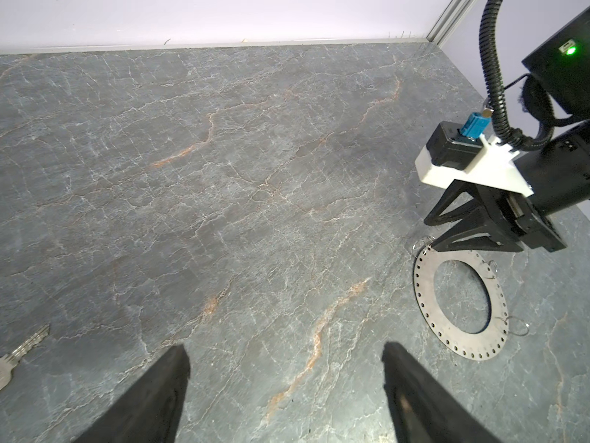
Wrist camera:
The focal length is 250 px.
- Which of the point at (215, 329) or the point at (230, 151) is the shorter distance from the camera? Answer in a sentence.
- Comparing the point at (215, 329) with the point at (230, 151), the nearer to the camera is the point at (215, 329).
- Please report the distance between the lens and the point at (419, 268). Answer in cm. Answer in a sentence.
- The distance between the lens and the point at (419, 268) is 33.5 cm.
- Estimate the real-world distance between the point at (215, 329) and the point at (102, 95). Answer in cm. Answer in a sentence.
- A straight line from the point at (215, 329) to the point at (102, 95) would be 30.5 cm long.
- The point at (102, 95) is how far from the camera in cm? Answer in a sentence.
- The point at (102, 95) sits 29.8 cm from the camera.
